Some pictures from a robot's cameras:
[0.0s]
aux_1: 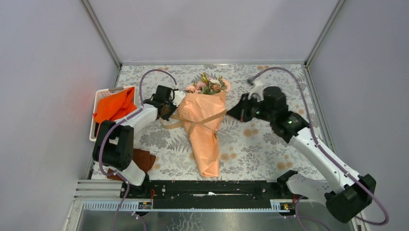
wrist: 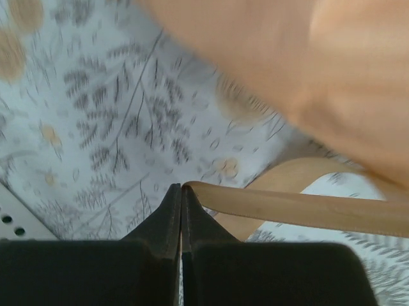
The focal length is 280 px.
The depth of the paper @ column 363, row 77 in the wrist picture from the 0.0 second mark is 14.9 centimetres.
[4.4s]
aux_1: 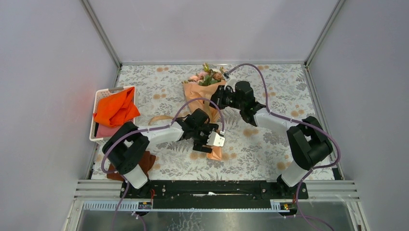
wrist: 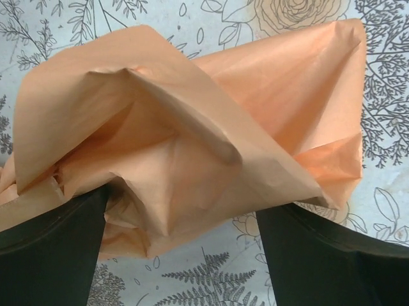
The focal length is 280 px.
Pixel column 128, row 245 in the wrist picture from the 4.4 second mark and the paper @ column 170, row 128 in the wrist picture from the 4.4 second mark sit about 8.2 centimetres from each other.
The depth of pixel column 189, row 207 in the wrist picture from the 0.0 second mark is 10.8 centimetres.
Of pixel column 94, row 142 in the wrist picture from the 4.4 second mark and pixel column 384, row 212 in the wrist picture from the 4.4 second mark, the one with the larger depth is pixel column 384, row 212 in the wrist picture from the 4.4 second mark.
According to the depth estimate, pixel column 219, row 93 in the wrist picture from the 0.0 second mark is 16.9 centimetres from the camera.
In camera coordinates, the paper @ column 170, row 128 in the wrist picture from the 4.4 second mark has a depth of 11.4 centimetres.
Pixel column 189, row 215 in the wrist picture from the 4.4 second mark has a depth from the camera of 12.1 centimetres.
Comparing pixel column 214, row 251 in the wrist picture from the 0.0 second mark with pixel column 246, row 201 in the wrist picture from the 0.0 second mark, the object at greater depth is pixel column 246, row 201 in the wrist picture from the 0.0 second mark.
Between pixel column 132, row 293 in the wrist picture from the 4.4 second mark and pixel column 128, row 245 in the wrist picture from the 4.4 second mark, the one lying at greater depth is pixel column 132, row 293 in the wrist picture from the 4.4 second mark.
